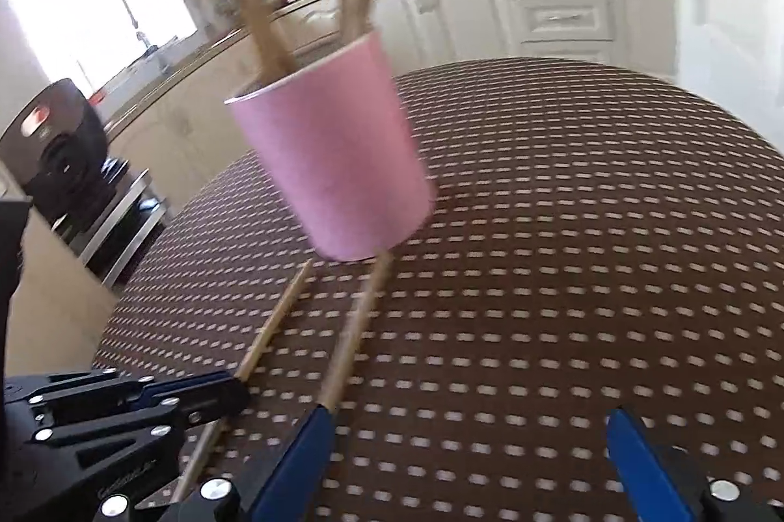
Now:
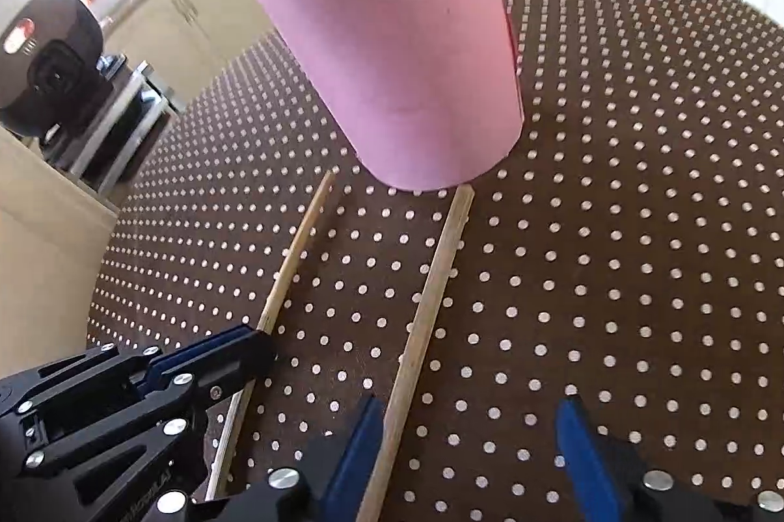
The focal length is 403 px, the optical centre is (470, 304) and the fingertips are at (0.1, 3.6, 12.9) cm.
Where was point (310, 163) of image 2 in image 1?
[284, 258]
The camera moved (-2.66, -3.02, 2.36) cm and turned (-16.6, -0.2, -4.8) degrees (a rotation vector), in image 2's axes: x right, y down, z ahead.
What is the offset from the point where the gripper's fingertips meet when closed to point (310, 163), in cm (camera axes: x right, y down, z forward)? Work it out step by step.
Same point in image 1: (284, 258)
Lens distortion: too large to triangulate
Depth ~ 17.5 cm
Right of the camera ~ -7.7 cm
Down from the camera ~ -6.8 cm
Offset = (right, down, depth) - fingertips = (-7.7, -6.8, 17.5) - (0.1, 3.6, 12.9) = (-7.8, -10.4, 4.6) cm
Between the fingers? no
